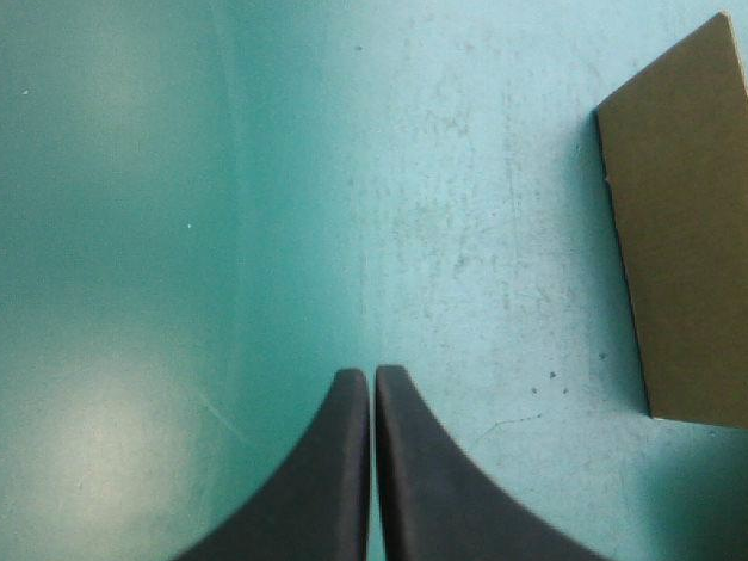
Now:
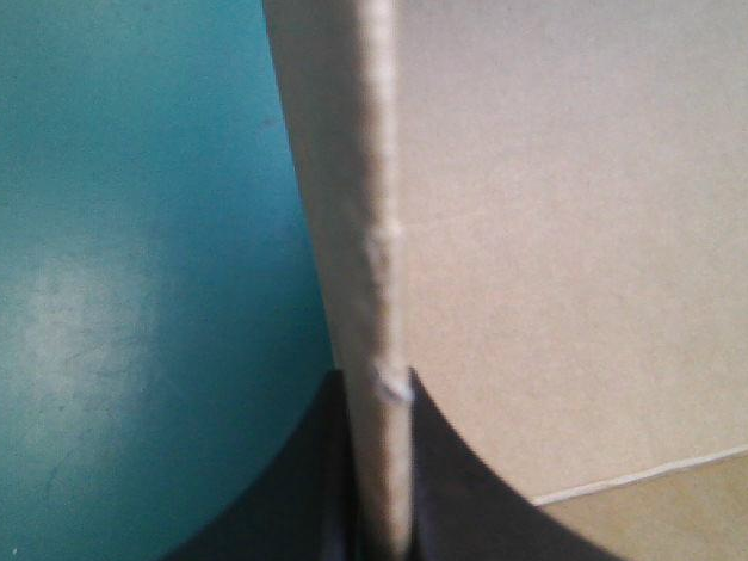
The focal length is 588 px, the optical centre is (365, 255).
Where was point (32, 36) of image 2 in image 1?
[275, 208]
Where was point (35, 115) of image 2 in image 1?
[284, 272]
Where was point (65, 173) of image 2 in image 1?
[313, 317]
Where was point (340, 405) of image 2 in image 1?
on the gripper
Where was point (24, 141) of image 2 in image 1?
[277, 294]
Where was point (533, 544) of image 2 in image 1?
on the gripper
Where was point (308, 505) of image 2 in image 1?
on the gripper
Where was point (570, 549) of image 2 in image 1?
on the gripper
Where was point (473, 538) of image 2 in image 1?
on the gripper
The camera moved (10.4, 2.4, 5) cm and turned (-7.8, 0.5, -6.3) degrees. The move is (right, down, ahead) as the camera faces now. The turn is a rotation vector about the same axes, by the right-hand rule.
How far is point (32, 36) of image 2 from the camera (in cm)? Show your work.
Match in image 1: (275, 208)
Lens distortion: small
Corrected for the turn = (275, 208) rotated by (7.8, -0.5, 6.3) degrees = (278, 116)
Shift in x = 278 - 32 = 246 px
Pixels from centre = 278 - 365 = -87 px
Depth = (focal length * move right - pixels from centre * move ahead) / shift = (588 * 10.4 - (-87) * 5) / 246 = (6115.2 - (-435)) / 246 = 6550.2 / 246 = 26.6 cm
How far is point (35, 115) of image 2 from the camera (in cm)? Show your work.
Match in image 1: (284, 272)
Lens distortion: small
Corrected for the turn = (284, 272) rotated by (7.8, -0.5, 6.3) degrees = (281, 182)
Shift in x = 281 - 35 = 246 px
Pixels from centre = 281 - 365 = -84 px
Depth = (focal length * move right - pixels from centre * move ahead) / shift = (588 * 10.4 - (-84) * 5) / 246 = (6115.2 - (-420)) / 246 = 6535.2 / 246 = 26.6 cm
